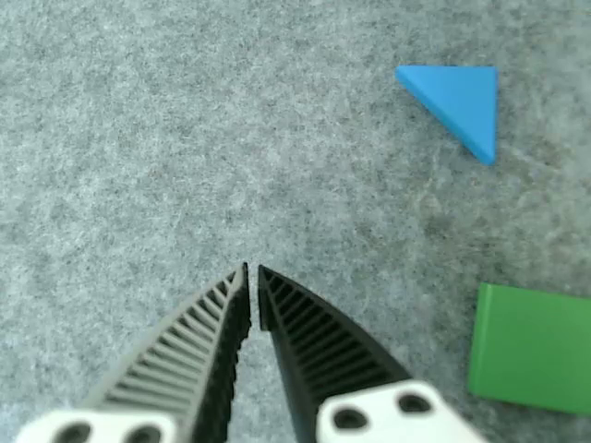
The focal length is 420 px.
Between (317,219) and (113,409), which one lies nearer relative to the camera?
(113,409)

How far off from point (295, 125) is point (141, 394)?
4.55 inches

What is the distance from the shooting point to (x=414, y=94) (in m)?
0.153

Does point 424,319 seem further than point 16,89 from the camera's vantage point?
No

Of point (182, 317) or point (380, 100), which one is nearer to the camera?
point (182, 317)

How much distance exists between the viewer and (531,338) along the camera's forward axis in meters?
0.130

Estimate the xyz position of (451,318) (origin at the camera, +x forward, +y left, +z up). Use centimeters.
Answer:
(14.4, -5.4, -3.3)

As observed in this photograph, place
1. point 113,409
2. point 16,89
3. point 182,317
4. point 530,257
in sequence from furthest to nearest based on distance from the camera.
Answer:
point 16,89 → point 530,257 → point 182,317 → point 113,409

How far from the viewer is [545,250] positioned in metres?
0.143

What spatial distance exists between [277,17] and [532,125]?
0.355 ft

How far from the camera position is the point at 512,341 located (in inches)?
5.16

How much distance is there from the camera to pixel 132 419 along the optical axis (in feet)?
0.228

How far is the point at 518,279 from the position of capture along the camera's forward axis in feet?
0.468

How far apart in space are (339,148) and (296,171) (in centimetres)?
1.9

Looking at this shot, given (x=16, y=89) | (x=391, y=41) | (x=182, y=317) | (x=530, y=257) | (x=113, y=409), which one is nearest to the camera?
(x=113, y=409)

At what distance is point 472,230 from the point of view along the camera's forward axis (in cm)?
14.8

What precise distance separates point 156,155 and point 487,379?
0.480 feet

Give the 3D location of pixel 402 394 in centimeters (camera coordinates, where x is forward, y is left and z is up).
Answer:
(7.5, -1.9, -3.0)

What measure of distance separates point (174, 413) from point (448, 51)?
15.4 centimetres

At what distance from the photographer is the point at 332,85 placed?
165 mm

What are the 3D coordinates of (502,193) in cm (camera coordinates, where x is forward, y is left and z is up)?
(14.8, -7.4, 1.1)

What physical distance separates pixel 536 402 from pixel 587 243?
2.20 inches

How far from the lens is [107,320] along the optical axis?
0.537 feet
